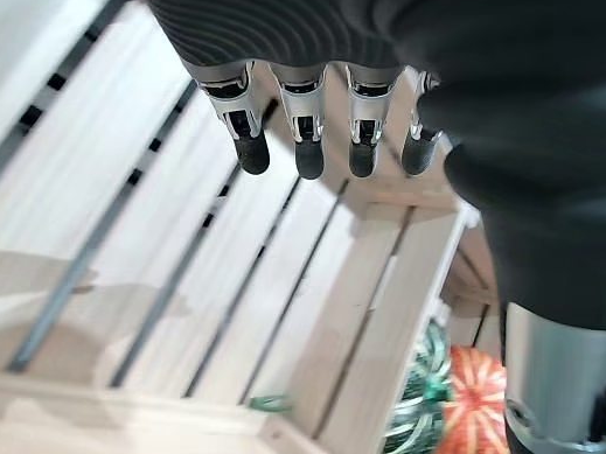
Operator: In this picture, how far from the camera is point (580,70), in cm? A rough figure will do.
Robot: 5 cm
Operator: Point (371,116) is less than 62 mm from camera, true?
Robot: Nope
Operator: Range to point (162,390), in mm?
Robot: 376 mm
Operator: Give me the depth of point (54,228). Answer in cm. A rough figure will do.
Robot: 31 cm
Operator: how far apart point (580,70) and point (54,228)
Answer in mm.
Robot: 349 mm
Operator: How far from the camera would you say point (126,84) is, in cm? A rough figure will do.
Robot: 33 cm
